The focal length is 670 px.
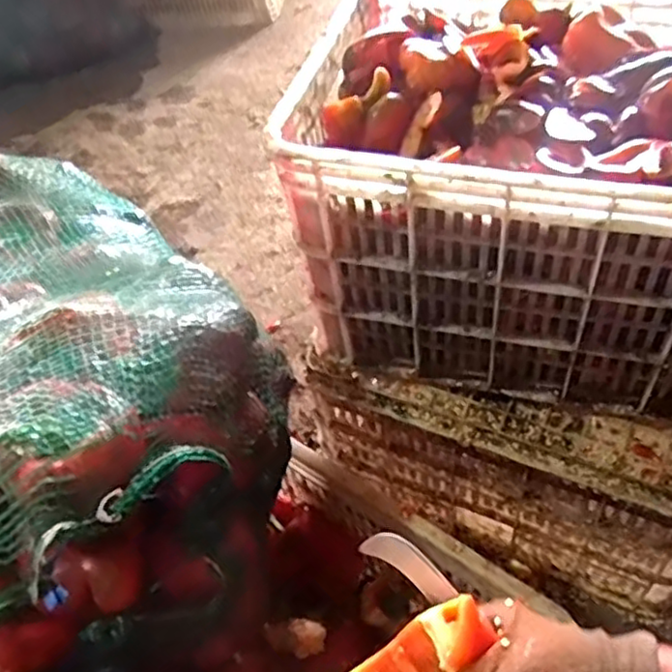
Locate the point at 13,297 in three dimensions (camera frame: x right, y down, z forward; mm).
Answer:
(-288, -31, 639)

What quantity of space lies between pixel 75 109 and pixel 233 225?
0.686 m

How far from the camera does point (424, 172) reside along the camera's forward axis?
54.0 centimetres

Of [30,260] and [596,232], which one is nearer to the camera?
[596,232]

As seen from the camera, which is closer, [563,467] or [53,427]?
[53,427]

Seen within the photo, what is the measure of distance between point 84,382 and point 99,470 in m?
0.070

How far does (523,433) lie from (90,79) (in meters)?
1.669

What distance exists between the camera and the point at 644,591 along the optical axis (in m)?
0.786

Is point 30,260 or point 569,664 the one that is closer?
point 569,664

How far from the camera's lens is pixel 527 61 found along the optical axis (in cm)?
64.7

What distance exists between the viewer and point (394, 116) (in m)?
0.652

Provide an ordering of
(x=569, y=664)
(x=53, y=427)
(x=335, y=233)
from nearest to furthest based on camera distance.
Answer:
(x=569, y=664) < (x=53, y=427) < (x=335, y=233)

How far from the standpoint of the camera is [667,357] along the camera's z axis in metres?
0.619

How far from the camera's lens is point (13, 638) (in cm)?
49.7

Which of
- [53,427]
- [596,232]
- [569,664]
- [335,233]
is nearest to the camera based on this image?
[569,664]

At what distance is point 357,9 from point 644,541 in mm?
657

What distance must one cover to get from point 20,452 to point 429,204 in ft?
1.185

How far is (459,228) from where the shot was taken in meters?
0.583

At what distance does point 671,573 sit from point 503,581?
28.8cm

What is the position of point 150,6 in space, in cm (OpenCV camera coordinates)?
(-52.6, -94.6, 211.5)

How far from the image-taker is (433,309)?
2.219 ft

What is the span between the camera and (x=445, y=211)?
1.877ft

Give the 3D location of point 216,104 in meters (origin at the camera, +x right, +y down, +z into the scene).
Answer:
(-0.294, -0.576, 1.805)
